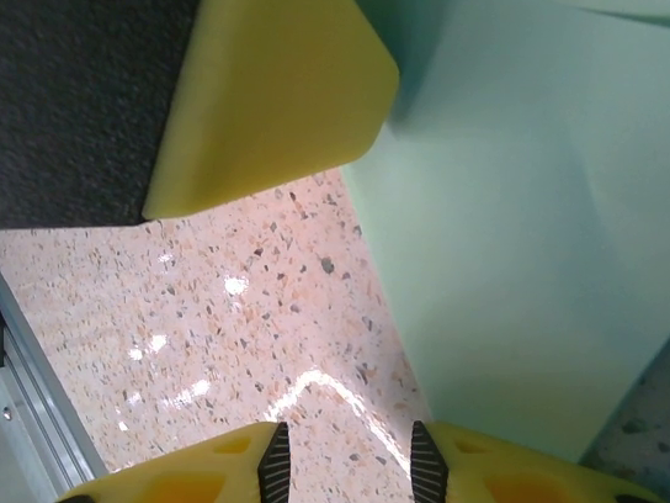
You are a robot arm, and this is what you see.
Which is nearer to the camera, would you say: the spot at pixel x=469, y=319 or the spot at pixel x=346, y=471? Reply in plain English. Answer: The spot at pixel x=469, y=319 sits closer.
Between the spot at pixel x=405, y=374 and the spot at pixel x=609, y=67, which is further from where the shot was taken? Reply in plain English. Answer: I'd go with the spot at pixel x=405, y=374.
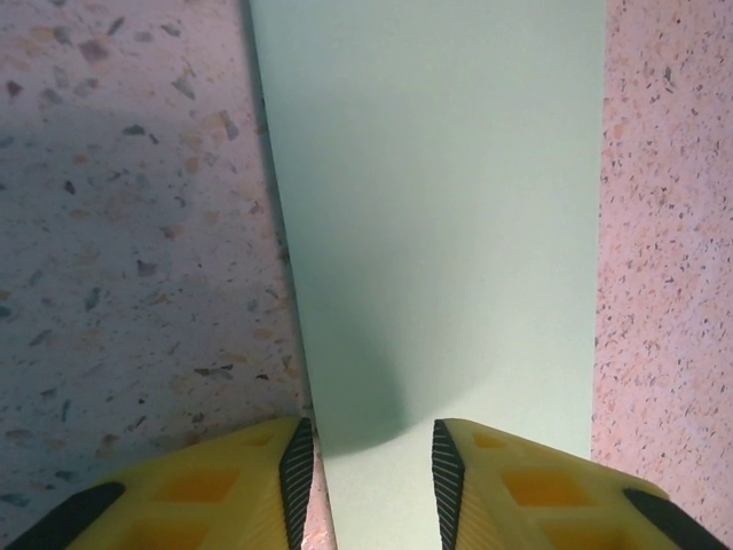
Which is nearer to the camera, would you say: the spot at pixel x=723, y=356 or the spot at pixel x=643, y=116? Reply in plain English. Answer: The spot at pixel x=643, y=116 sits closer.
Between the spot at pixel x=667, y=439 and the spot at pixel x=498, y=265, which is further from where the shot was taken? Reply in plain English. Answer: I'd go with the spot at pixel x=667, y=439.
